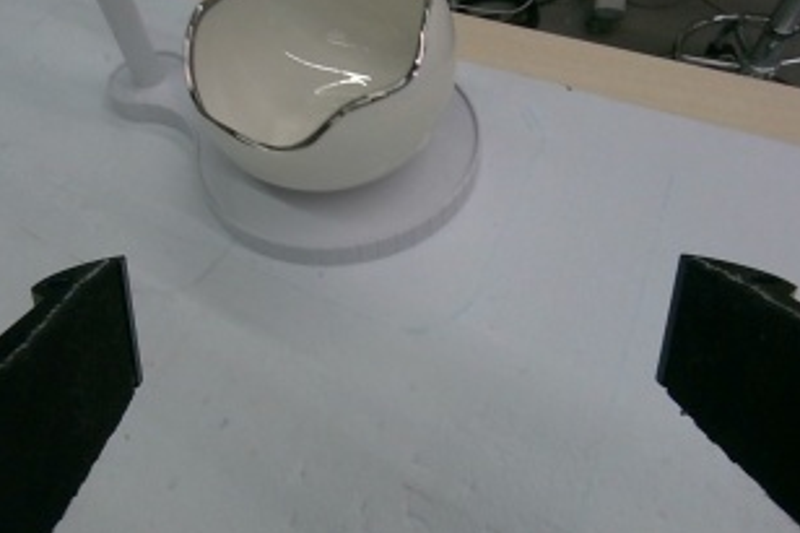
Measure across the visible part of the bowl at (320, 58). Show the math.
Real size ≈ 13.0 cm
Edges: (188, 68), (453, 68)
Size in pixels = 453 - 188 = 265 px
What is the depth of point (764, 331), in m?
0.074
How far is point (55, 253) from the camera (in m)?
0.319
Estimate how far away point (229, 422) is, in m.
0.253
